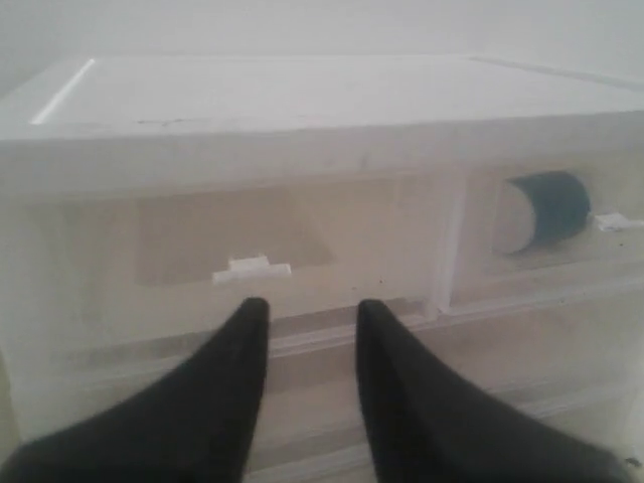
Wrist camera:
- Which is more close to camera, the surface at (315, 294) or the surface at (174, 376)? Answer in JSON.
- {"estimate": "surface at (174, 376)"}
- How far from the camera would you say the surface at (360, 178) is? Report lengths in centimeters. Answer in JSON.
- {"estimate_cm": 18.7}
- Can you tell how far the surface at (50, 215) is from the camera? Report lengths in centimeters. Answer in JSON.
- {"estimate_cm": 17.7}
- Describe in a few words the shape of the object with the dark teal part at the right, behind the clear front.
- A cylinder on its side
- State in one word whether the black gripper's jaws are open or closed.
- Open
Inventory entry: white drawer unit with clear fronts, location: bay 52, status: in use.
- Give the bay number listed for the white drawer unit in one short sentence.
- The white drawer unit is listed in bay 52.
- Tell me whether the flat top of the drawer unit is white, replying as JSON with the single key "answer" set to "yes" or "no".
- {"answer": "yes"}
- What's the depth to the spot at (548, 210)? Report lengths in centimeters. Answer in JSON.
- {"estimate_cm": 24.2}
